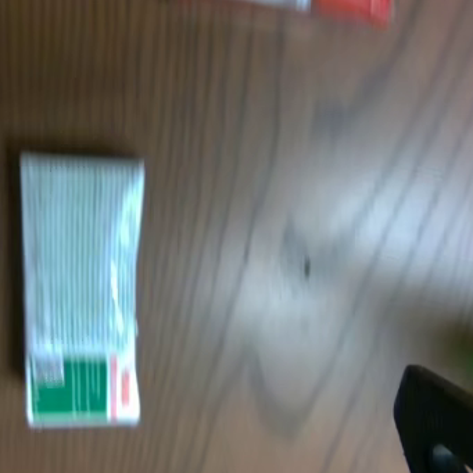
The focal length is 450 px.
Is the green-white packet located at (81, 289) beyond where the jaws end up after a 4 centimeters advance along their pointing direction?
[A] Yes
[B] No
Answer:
A
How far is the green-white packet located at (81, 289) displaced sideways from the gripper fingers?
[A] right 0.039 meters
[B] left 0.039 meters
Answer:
B
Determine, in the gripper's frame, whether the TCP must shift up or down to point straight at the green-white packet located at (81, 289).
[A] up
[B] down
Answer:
B
